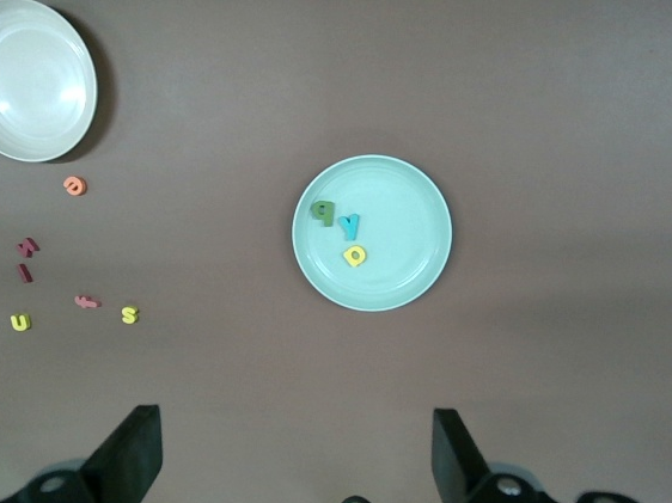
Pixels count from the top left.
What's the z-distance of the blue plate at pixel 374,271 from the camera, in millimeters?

612

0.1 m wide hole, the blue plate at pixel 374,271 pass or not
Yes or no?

No.

